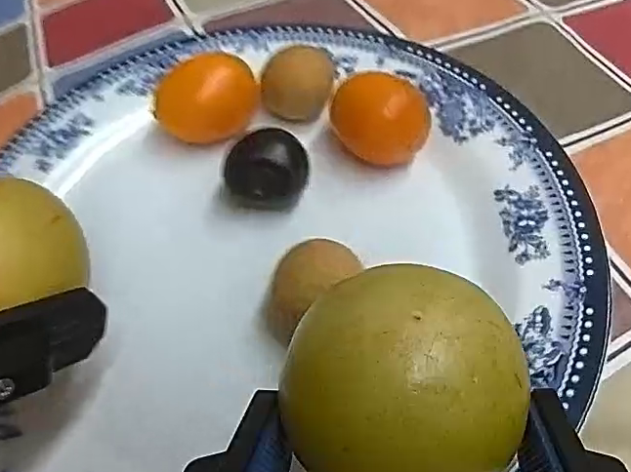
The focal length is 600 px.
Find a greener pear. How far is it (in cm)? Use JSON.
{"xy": [407, 387], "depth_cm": 9.7}
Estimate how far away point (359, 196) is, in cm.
19.4
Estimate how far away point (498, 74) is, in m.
0.241
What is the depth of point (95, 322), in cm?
12.9
